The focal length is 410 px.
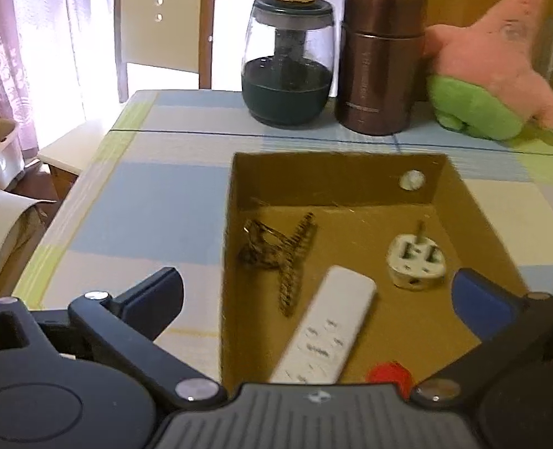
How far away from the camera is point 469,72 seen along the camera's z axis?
468mm

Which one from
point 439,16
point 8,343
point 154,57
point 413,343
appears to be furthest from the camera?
point 154,57

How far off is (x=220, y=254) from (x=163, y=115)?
27.9 cm

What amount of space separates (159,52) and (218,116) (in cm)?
77.2

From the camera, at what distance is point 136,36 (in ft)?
3.835

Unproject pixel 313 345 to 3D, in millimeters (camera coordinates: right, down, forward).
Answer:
(24, 87, 284)

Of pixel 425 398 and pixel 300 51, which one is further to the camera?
pixel 300 51

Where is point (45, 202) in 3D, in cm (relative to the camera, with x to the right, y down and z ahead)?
(-56.9, -3.6, 90.2)

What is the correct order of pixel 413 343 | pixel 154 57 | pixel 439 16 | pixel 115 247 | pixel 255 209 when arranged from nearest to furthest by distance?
1. pixel 413 343
2. pixel 115 247
3. pixel 255 209
4. pixel 439 16
5. pixel 154 57

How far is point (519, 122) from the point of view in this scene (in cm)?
48.4

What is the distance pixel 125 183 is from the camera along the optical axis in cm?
44.3

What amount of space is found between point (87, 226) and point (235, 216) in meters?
0.160

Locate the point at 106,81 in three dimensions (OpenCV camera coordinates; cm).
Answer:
(-66.3, -52.5, 142.0)

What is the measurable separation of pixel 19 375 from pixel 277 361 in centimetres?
24.7

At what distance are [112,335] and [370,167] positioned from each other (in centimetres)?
34.8

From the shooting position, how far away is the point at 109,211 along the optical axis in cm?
40.8

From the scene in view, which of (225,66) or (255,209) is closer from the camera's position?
(255,209)

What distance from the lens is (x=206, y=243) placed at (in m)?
0.381

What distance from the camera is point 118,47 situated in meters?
1.225

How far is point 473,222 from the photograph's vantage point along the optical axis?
33.8 cm

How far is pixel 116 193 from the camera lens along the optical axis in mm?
428

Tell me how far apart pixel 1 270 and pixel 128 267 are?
586mm
